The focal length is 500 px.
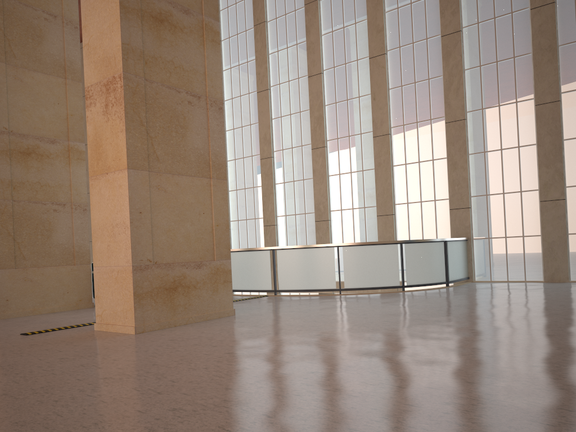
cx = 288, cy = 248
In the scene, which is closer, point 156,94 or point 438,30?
point 156,94

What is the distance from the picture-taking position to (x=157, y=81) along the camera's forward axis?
37.3 feet

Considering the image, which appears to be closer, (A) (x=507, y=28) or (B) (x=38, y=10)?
(B) (x=38, y=10)

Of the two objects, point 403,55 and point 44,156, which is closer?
point 44,156

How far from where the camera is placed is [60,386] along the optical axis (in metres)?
6.49

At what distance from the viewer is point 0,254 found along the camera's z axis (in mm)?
14698

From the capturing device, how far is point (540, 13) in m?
17.9

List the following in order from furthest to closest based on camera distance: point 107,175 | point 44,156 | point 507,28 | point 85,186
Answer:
point 507,28 → point 85,186 → point 44,156 → point 107,175

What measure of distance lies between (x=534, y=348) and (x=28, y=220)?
14.4 m

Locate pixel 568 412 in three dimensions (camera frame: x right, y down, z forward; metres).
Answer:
(2.59, 1.51, 4.60)

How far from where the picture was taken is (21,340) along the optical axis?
10.5 m

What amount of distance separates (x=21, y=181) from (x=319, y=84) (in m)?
14.1

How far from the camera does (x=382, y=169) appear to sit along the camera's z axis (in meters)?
21.9

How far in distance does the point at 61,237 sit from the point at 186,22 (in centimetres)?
820

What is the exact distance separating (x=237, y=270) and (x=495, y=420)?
14933mm

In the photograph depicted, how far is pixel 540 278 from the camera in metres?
18.3

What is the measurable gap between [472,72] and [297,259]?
1026 cm

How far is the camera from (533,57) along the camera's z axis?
713 inches

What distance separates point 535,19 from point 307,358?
55.6 feet

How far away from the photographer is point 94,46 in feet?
36.7

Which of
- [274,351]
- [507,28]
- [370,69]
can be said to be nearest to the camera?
[274,351]

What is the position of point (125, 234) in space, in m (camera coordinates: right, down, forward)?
(-3.50, -0.30, 10.69)

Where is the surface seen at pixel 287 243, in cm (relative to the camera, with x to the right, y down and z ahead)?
(-4, -27, 2531)
